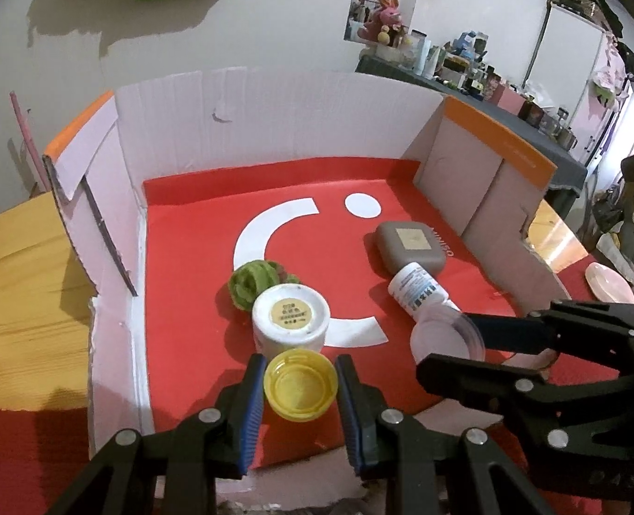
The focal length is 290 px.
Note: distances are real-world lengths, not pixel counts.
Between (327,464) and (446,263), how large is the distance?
0.571 feet

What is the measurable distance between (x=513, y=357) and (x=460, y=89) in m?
1.078

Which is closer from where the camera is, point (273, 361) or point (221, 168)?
point (273, 361)

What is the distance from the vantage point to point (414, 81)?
2.527 ft

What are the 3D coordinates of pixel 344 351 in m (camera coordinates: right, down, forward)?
(0.016, 0.051, 0.150)

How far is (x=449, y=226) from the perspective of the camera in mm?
250

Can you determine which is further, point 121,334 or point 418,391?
point 418,391

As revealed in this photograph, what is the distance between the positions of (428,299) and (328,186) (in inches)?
5.60

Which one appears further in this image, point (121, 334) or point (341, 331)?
point (341, 331)

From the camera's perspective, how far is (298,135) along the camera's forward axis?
21.6 cm

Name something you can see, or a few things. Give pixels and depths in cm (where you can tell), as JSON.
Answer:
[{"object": "yellow cap", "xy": [300, 390], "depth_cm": 10.2}, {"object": "pink dish", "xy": [610, 282]}, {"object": "wooden table", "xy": [7, 303]}, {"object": "open cardboard box", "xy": [253, 103], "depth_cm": 18.4}, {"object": "white jar", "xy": [291, 324], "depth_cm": 12.4}]

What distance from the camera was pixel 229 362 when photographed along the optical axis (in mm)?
135

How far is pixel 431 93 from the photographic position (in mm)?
216

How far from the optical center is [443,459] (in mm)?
58

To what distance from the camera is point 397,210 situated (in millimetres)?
250

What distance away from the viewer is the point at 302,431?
11.5 cm

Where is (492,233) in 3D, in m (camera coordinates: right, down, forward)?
(0.150, -0.025, 0.211)

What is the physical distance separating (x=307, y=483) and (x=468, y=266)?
20.2cm
